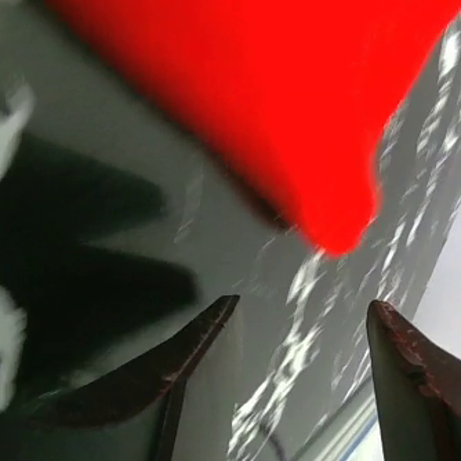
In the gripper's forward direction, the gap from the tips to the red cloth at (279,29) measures 2.6 centimetres.
